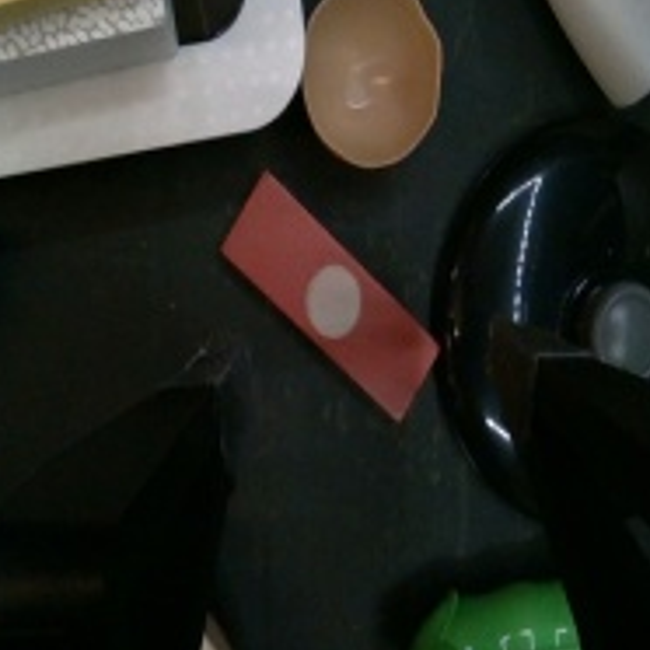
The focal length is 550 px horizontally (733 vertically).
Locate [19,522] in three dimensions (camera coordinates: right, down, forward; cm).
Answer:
(-4.1, 2.0, 7.6)

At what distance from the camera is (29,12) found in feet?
0.394

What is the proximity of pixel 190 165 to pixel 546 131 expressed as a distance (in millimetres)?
124

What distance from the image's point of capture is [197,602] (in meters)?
0.109

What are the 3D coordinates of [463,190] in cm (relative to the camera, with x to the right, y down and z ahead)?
(5.0, -3.6, 19.5)

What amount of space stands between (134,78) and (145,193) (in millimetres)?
40

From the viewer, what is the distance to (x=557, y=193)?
0.607ft

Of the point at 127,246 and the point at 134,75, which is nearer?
the point at 134,75

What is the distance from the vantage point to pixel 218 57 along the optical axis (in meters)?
0.149

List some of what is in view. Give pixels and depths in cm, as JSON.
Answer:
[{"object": "knob", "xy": [630, 330], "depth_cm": 17.3}, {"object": "small brown bowl", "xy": [375, 61], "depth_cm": 17.3}, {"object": "white tray", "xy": [197, 61], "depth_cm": 14.9}]

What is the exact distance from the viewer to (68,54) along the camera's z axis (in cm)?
13.1

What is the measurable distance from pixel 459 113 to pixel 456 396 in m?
0.076

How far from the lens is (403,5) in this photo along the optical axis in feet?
0.528

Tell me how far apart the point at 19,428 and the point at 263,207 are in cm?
9.7

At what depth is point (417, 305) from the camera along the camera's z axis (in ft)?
0.643

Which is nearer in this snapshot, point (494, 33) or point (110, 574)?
point (110, 574)

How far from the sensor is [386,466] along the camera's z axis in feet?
0.656

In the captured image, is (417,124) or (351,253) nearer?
(417,124)
